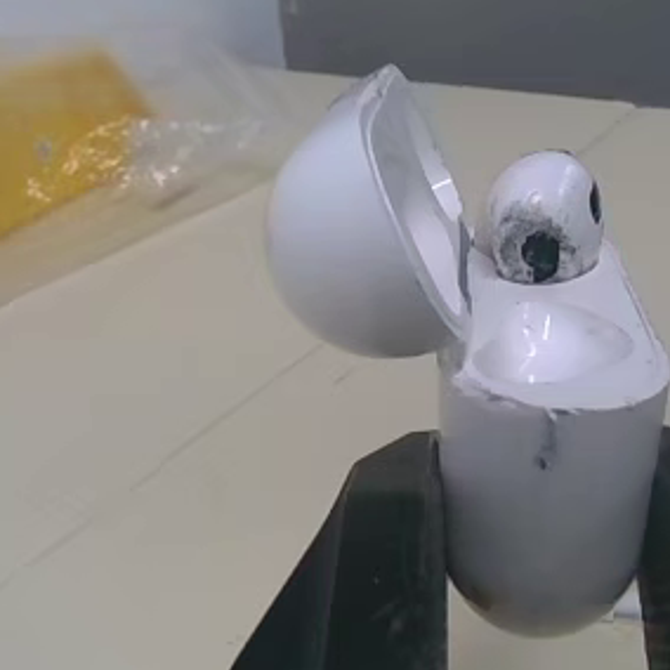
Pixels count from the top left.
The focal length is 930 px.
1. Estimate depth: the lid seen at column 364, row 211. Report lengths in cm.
Approximately 7.5 centimetres
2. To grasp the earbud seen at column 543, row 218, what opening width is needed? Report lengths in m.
Approximately 0.010 metres
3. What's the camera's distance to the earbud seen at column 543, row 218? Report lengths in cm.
Approximately 8.0 centimetres
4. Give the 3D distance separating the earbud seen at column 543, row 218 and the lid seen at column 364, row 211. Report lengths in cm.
Approximately 1.5 centimetres
